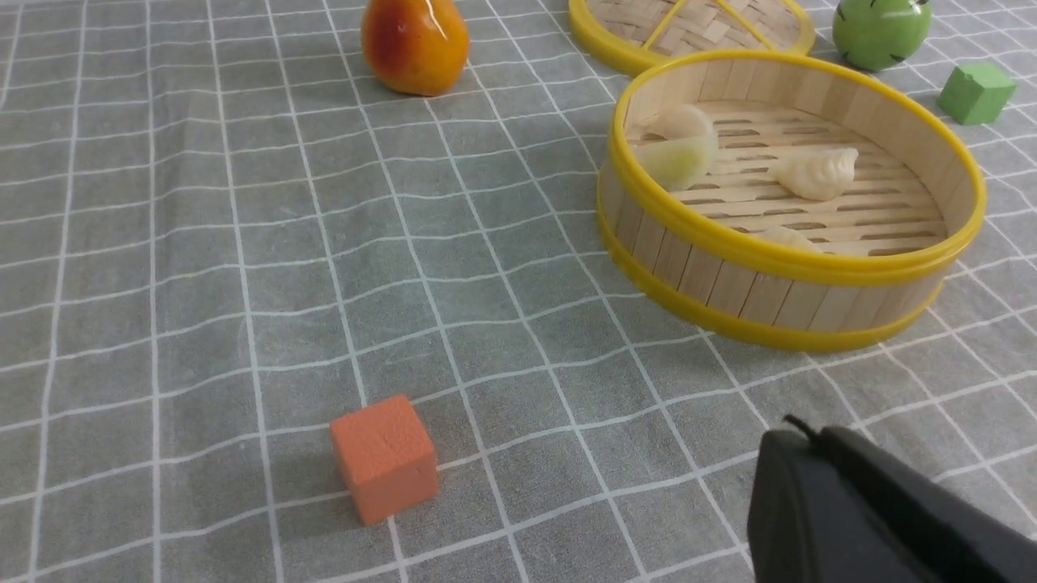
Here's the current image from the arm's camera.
Depth to the steamer near (729, 283), please. [cm]
39
Determine the physical width of the steamer near (729, 283). [cm]
20
